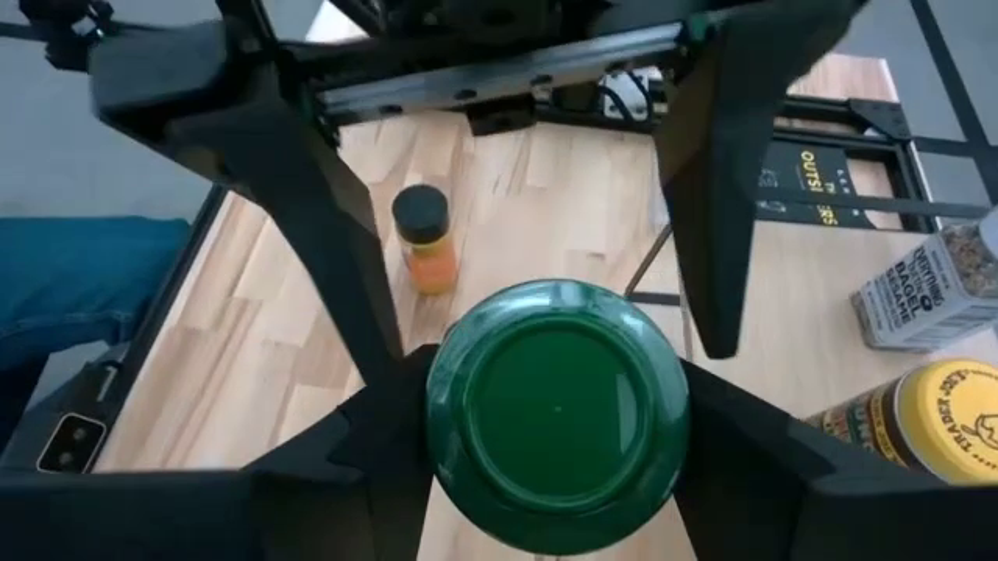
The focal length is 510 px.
Side to side, the width of the lid near (421,212) is about 4.3 centimetres.
